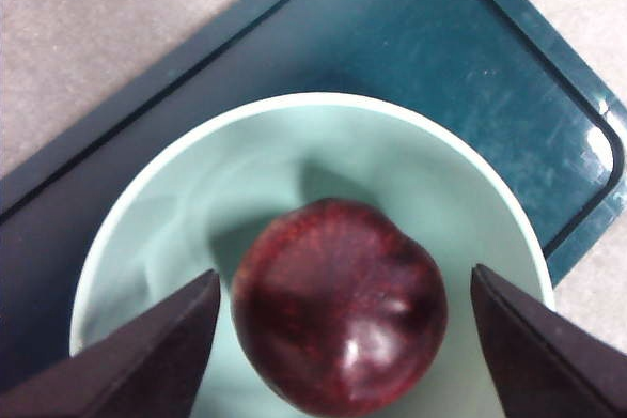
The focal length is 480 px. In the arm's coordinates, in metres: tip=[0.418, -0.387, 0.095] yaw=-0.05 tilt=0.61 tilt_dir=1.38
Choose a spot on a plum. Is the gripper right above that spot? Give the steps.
Plum: at (340, 309)
Spot straight below the gripper: (351, 280)
Error right in the picture ≈ -0.003 m
Error up in the picture ≈ -0.006 m
Picture right, in the arm's axes = (cos(yaw), sin(yaw)) = (cos(-0.05), sin(-0.05)) = (0.999, -0.050)
Picture up, in the arm's axes = (-sin(yaw), cos(yaw)) = (0.050, 0.999)
Move = error right × picture right + error up × picture up = -0.003 × (0.999, -0.050) + (-0.006) × (0.050, 0.999) = (-0.003, -0.006) m
Target = tip + move = (0.418, -0.387) + (-0.003, -0.006) = (0.415, -0.393) m
Length of the move = √((-0.003)² + (-0.006)²) = 0.007 m
Lined up (within 0.02 m)? 0.007 < 0.02, so yes
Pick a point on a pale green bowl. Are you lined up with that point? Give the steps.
Pale green bowl: at (319, 137)
Spot straight below the gripper: (351, 280)
Error right in the picture ≈ -0.007 m
Error up in the picture ≈ 0.045 m
Picture right, in the arm's axes = (cos(yaw), sin(yaw)) = (cos(-0.05), sin(-0.05)) = (0.999, -0.050)
Picture up, in the arm's axes = (-sin(yaw), cos(yaw)) = (0.050, 0.999)
Move = error right × picture right + error up × picture up = -0.007 × (0.999, -0.050) + 0.045 × (0.050, 0.999) = (-0.005, 0.045) m
Target = tip + move = (0.418, -0.387) + (-0.005, 0.045) = (0.413, -0.342) m
Length of the move = √((-0.005)² + 0.045²) = 0.045 m
Lined up (within 0.02 m)? 0.045 ≥ 0.02, so no
